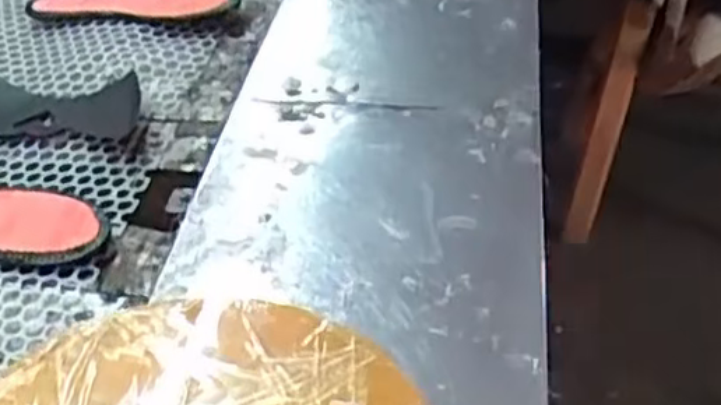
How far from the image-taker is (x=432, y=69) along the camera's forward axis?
718 millimetres

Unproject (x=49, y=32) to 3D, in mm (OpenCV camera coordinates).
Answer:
(-320, -174, 846)

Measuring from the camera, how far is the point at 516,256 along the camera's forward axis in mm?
553

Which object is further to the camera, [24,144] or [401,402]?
[24,144]

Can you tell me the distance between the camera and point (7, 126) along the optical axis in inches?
28.58

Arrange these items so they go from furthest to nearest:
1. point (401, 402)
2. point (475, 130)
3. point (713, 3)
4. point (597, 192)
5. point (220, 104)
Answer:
point (597, 192), point (713, 3), point (220, 104), point (475, 130), point (401, 402)

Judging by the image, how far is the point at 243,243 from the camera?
571mm

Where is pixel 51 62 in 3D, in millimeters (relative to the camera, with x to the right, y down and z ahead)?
(-304, -137, 808)

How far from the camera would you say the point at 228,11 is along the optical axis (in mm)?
847

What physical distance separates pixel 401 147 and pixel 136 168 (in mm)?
214

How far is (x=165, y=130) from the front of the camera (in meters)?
0.723

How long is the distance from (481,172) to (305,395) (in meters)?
0.270

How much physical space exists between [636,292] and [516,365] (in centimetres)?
101.7

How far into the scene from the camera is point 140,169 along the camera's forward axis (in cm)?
68.1

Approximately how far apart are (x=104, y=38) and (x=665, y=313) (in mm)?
987

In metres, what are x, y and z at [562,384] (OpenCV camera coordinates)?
(0.287, 0.262, 1.340)

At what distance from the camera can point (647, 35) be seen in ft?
4.580

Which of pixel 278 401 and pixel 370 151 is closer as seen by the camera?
pixel 278 401

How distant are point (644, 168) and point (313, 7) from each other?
94.5 cm

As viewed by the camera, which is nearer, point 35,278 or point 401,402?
point 401,402

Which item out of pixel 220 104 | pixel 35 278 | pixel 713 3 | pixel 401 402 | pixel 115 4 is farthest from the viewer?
pixel 713 3

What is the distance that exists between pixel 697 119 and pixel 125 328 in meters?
1.363

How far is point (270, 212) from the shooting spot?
1.961 ft
